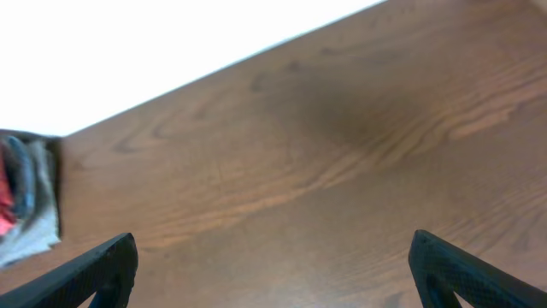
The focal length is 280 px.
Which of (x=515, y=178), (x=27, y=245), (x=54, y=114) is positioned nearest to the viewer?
(x=515, y=178)

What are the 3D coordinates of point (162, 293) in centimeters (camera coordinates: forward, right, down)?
(48.0, -18.9, 24.6)

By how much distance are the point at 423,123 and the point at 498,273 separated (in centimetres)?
47.3

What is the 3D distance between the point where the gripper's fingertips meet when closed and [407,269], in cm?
39.0

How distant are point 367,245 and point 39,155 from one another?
2.378 ft

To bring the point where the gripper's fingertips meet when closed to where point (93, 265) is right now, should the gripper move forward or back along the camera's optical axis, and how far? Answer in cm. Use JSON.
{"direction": "back", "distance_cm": 2.2}

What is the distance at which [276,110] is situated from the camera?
0.57m

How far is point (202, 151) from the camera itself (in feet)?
1.89

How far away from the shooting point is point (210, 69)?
0.64 metres

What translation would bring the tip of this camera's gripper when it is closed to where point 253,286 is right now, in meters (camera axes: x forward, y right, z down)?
(0.353, -0.028, 0.181)

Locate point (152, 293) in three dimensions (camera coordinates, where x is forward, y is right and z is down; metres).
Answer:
(0.486, -0.209, 0.248)

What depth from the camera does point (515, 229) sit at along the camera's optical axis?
0.39 metres

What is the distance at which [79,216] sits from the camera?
59.3 cm

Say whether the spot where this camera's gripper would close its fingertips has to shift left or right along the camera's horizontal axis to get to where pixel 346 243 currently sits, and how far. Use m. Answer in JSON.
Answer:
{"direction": "right", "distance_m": 0.119}

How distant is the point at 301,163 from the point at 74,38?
1.540 ft

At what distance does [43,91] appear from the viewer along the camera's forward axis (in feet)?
1.89

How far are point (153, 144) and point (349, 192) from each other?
433 millimetres

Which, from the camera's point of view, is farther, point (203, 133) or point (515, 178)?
point (203, 133)

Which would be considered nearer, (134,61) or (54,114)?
(134,61)

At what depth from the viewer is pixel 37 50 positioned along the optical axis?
0.50 metres

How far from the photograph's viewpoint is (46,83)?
56.1cm

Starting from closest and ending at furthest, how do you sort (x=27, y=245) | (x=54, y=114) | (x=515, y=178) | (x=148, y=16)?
(x=515, y=178)
(x=148, y=16)
(x=27, y=245)
(x=54, y=114)

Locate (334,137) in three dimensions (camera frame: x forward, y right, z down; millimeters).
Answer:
(511, 117, -28)

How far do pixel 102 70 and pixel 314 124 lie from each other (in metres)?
0.45

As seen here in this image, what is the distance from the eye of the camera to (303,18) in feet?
1.94

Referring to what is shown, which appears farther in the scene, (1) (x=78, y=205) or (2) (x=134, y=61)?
(1) (x=78, y=205)

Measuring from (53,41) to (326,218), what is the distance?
572 millimetres
